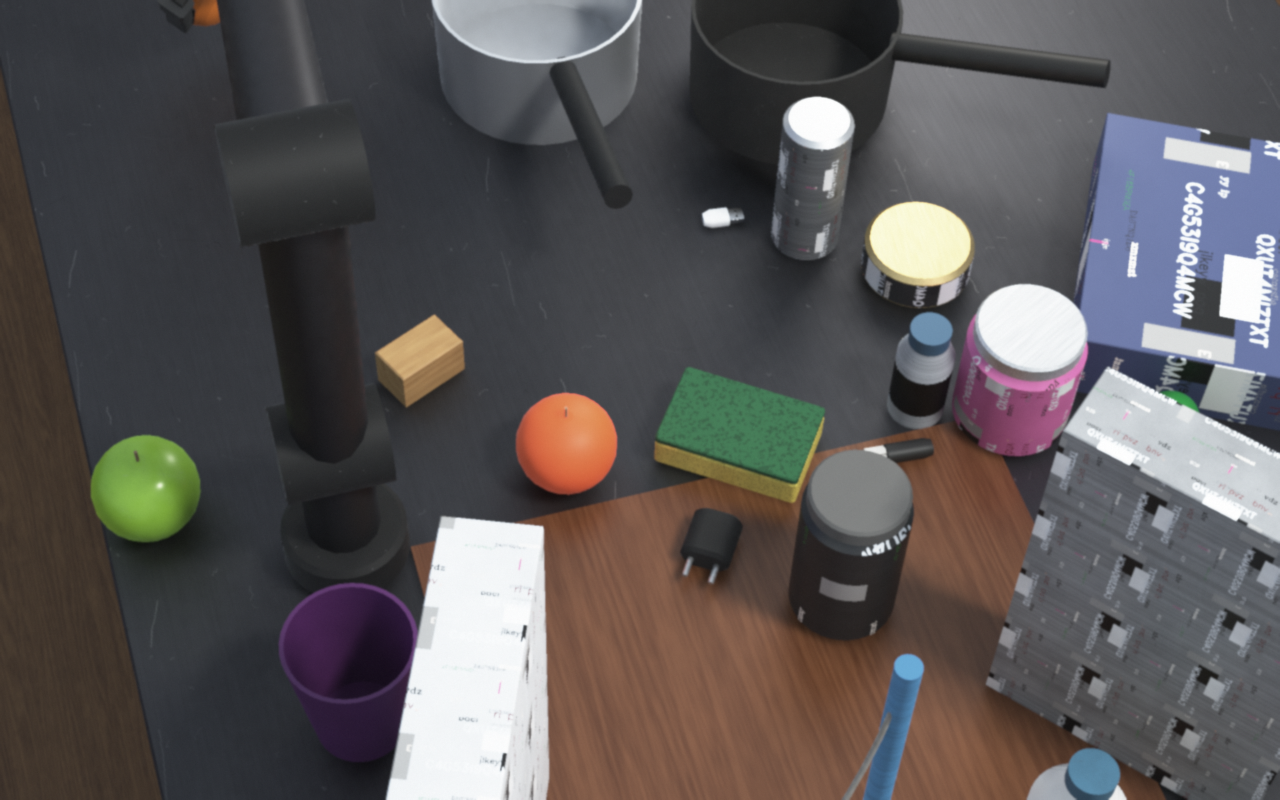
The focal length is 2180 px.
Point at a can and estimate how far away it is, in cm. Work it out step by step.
Position in the image: (917, 255)
Endpoints: (864, 243), (970, 266)
Size in the image = sqrt((970 - 864)**2 + (266 - 243)**2) = 108 px
Real size ~ 8.3 cm
Distance = focal length * real size / size in the image = 2180 * 8.3 / 108 = 167.5 cm
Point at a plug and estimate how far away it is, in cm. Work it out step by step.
Position in the image: (711, 541)
Endpoints: (701, 567), (721, 511)
Size in the image = sqrt((721 - 701)**2 + (567 - 511)**2) = 59 px
Real size ~ 4.2 cm
Distance = focal length * real size / size in the image = 2180 * 4.2 / 59 = 155.2 cm
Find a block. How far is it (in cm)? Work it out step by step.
Position in the image: (420, 360)
Endpoints: (403, 334), (437, 386)
Size in the image = sqrt((437 - 403)**2 + (386 - 334)**2) = 62 px
Real size ~ 4.7 cm
Distance = focal length * real size / size in the image = 2180 * 4.7 / 62 = 165.3 cm
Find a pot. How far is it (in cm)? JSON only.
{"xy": [826, 54], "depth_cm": 184.4}
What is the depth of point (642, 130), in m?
1.79
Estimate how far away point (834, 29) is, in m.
1.86
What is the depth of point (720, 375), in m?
1.64
